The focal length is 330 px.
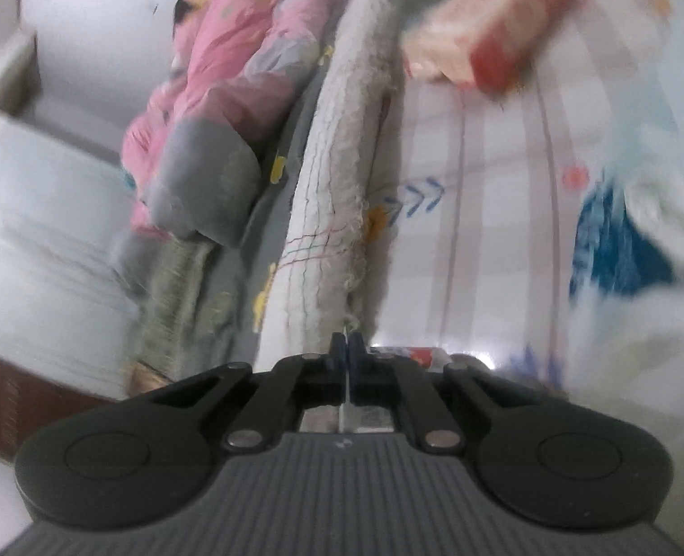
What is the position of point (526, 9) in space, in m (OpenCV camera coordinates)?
(0.161, -0.232, 0.186)

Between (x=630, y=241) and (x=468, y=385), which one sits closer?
(x=468, y=385)

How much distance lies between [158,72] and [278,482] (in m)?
3.112

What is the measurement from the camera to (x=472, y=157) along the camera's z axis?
0.798 feet

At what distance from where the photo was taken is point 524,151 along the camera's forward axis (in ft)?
0.678

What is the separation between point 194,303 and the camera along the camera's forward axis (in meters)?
0.515

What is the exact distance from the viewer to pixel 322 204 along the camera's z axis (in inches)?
10.81

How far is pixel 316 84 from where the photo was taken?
470mm

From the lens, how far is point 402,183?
290 millimetres

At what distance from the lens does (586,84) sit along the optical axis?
17.1 centimetres

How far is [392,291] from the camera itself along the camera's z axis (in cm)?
25.7

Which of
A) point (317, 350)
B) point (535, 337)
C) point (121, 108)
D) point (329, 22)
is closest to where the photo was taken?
point (535, 337)

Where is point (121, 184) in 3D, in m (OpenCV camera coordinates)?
(-1.848, -0.753, 2.280)

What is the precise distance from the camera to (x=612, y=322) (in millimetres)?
124

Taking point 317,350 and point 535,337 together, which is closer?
point 535,337

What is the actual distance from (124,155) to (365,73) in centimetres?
159.5

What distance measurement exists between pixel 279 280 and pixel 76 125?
12.325 feet

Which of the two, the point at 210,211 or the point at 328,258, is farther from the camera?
the point at 210,211

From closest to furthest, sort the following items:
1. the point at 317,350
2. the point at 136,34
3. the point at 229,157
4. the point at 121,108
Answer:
the point at 317,350, the point at 229,157, the point at 136,34, the point at 121,108

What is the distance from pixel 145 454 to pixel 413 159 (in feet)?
0.980

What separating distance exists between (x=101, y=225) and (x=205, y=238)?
7.648 feet

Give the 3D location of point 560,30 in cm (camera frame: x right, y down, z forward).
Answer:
(20.1, -22.4, 19.3)

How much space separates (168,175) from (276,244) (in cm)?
20.4
